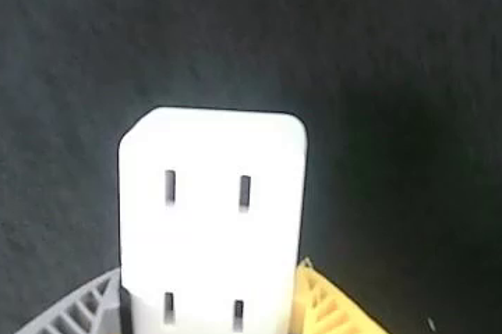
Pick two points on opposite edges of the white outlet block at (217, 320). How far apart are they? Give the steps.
Real size ≈ 3.2 cm
Endpoints: (119, 315), (290, 325)
Size in the image = √((290 − 119)² + (325 − 315)²) = 171 px
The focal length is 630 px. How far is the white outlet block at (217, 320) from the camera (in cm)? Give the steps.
Depth = focal length × real size ÷ size in the image = 630 × 3.2 ÷ 171 = 11.8 cm
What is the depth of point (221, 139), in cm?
10.7
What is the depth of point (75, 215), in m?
0.170
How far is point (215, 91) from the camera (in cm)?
16.1
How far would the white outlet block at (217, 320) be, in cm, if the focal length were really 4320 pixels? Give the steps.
Depth = focal length × real size ÷ size in the image = 4320 × 3.2 ÷ 171 = 80.8 cm
